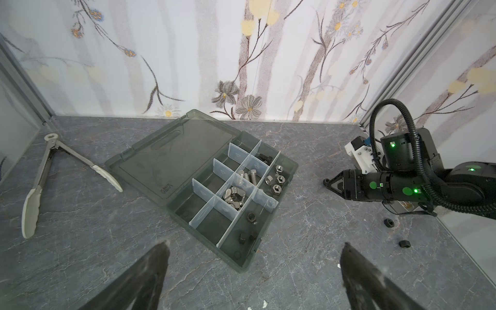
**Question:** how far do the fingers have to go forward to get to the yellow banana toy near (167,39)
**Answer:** This image doesn't seem to have a yellow banana toy in it.

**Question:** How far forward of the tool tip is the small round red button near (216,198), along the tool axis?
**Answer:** This image doesn't seem to have a small round red button in it.

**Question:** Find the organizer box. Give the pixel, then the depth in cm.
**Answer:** (171,161), 46.3cm

